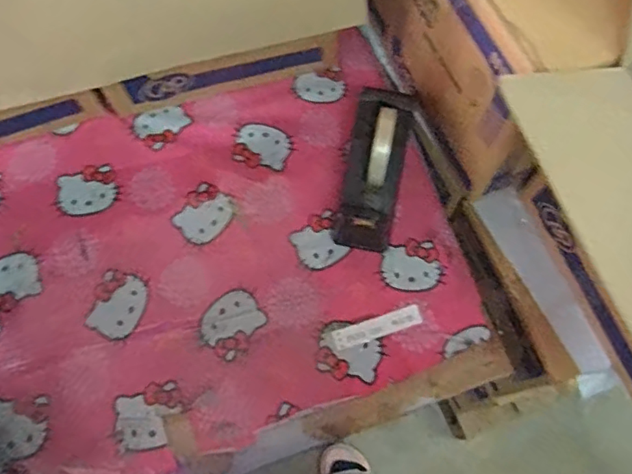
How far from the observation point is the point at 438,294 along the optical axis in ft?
2.354

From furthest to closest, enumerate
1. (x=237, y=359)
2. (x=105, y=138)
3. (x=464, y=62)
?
(x=105, y=138) > (x=237, y=359) > (x=464, y=62)

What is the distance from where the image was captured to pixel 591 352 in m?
0.722

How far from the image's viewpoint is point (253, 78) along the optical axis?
2.729 feet

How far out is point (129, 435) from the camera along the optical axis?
0.672 m

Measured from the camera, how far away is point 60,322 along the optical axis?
71.9 cm

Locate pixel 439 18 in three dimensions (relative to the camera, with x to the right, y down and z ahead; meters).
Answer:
(0.150, -0.264, 0.634)

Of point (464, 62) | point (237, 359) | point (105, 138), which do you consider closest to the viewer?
point (464, 62)

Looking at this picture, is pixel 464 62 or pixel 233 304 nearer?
pixel 464 62

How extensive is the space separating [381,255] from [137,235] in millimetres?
331

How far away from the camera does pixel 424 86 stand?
0.738m

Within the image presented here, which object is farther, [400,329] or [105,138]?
[105,138]

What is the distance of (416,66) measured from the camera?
2.420ft

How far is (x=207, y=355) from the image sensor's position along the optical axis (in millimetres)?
700

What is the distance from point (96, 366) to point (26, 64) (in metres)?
0.362

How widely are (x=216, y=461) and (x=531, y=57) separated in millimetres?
559

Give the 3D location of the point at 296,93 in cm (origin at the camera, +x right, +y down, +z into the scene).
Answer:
(-2.7, -22.0, 82.3)

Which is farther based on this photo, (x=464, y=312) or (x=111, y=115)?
(x=111, y=115)

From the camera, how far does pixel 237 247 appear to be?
2.451 ft

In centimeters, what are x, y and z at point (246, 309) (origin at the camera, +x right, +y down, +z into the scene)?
(-8.7, 9.2, 71.7)

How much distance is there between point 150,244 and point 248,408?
0.832ft

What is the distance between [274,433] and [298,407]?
0.039m

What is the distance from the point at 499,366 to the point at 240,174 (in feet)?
1.431
